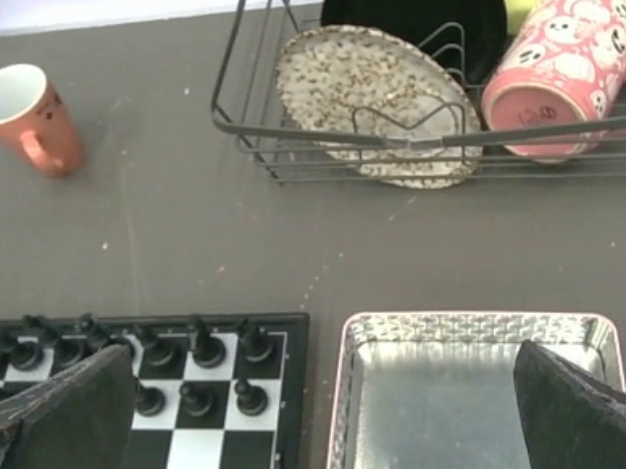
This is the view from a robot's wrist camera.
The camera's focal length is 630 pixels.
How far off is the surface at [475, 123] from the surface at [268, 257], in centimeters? Roughly 19.2 centimeters.
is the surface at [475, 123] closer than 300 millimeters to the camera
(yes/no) No.
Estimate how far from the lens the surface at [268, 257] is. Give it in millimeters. It's roughly 517 millimeters from the lens.
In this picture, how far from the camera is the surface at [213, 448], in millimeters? 413 millimeters from the camera.
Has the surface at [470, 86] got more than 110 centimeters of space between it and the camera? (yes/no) No.
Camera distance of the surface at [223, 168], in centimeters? The surface at [223, 168] sits about 58.1 centimeters away.
